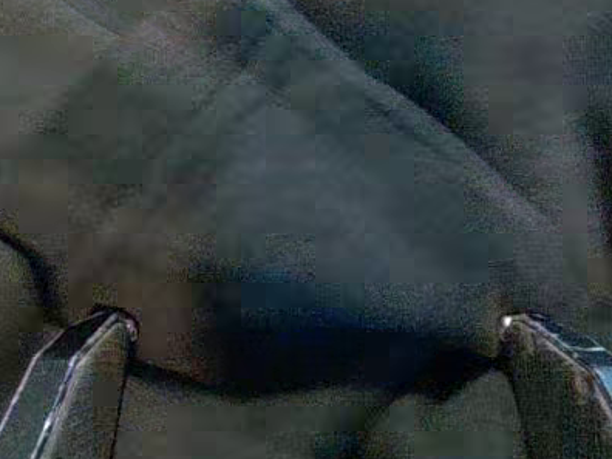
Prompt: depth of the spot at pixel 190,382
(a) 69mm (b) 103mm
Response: b

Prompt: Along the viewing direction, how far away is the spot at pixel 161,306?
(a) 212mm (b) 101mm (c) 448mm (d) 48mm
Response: b

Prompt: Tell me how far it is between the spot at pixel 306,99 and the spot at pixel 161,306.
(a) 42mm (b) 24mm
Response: a

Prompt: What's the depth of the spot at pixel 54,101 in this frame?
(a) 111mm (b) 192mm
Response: a

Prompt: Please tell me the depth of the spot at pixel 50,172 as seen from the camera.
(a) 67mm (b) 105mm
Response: b

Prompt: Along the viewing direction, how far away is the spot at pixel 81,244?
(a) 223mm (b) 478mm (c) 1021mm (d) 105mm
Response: d

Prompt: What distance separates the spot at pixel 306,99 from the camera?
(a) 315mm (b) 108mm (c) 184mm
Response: b

